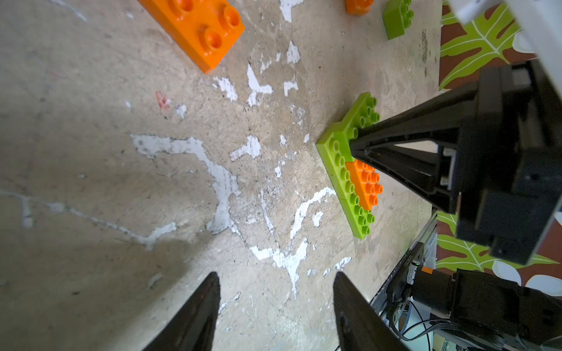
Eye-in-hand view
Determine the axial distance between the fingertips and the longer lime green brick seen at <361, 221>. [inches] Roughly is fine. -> 4 in from the fingertips.
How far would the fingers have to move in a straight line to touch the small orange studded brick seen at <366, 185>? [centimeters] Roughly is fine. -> It's 14 cm.
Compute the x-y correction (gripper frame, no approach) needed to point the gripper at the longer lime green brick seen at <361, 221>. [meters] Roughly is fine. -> It's 0.09 m to the right and 0.05 m down.
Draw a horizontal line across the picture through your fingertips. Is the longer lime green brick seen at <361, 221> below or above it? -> The longer lime green brick seen at <361, 221> appears above the fingertips in the picture.
